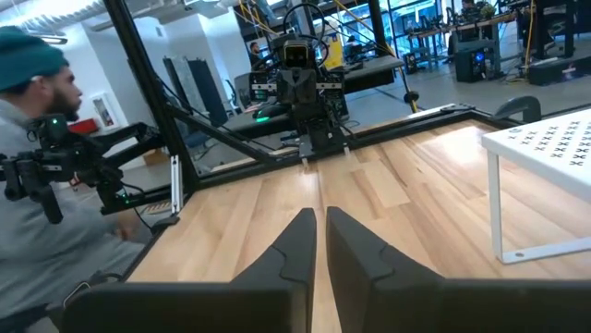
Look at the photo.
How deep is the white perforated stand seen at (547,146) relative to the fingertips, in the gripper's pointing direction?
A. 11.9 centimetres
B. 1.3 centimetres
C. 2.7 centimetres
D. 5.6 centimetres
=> A
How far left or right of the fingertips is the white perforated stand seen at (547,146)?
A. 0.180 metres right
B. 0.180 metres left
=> A
